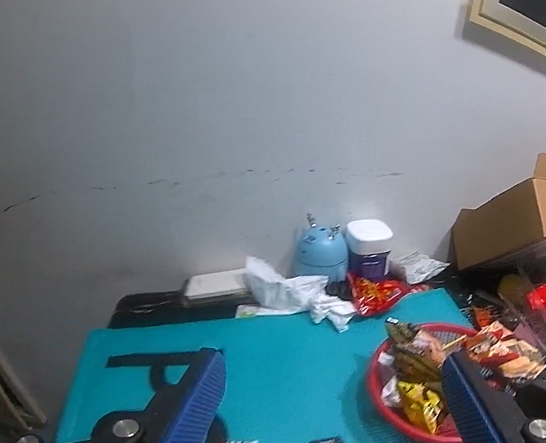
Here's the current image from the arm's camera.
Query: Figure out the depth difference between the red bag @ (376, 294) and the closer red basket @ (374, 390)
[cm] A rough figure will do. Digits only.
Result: 18
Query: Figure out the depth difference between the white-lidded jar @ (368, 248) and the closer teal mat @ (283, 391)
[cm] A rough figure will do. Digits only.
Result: 14
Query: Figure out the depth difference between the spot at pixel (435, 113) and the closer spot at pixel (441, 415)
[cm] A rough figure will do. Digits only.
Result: 22
